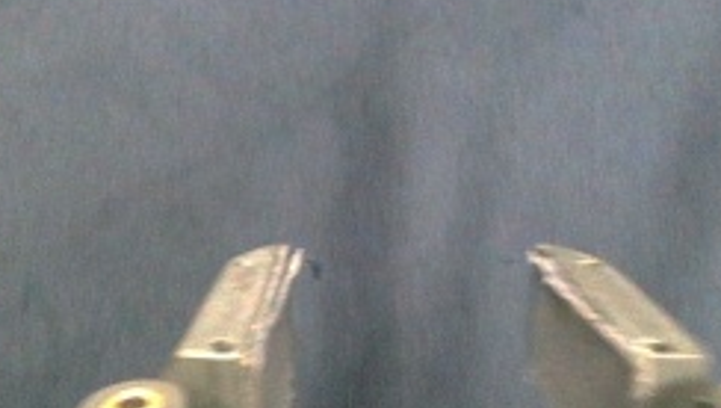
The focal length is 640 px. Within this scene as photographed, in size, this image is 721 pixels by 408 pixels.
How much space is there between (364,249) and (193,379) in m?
0.094

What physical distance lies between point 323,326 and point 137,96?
91mm

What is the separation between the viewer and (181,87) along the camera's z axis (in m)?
0.191

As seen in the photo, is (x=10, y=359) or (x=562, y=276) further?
(x=10, y=359)

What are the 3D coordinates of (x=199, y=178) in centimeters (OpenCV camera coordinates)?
(-4.3, -0.7, 17.3)

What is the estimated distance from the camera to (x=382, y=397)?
14.2 centimetres

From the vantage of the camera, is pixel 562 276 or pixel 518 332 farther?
pixel 518 332

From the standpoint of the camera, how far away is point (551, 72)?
0.659 feet

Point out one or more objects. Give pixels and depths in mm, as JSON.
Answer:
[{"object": "dark fabric", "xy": [415, 84], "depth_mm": 196}]

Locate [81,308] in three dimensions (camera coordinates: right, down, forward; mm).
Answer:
(-67, 25, 150)

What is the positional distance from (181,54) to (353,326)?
102mm

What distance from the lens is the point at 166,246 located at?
161 mm

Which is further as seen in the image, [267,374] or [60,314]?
[60,314]

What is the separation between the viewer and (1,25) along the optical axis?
0.661ft

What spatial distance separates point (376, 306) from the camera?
15.4cm

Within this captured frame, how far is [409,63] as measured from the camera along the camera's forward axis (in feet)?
0.658

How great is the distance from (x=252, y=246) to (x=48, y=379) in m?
0.056

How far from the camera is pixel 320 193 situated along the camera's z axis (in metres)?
0.172
